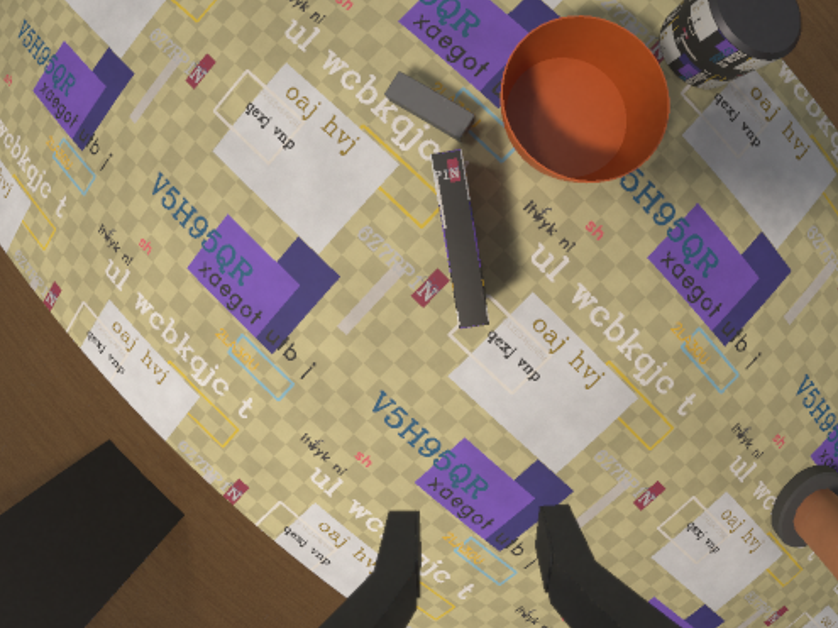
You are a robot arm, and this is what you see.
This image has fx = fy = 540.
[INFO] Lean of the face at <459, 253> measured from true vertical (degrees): 90 deg
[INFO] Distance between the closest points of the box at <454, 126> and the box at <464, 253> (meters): 0.014 m
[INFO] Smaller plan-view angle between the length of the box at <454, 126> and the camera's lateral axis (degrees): 31 deg
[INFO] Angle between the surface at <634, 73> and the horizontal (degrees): 85 deg
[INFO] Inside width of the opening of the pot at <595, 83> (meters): 0.109 m
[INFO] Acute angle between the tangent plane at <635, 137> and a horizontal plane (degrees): 84 deg
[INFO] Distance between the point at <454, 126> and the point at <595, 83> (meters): 0.120 m
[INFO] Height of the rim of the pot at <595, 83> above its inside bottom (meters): 0.079 m
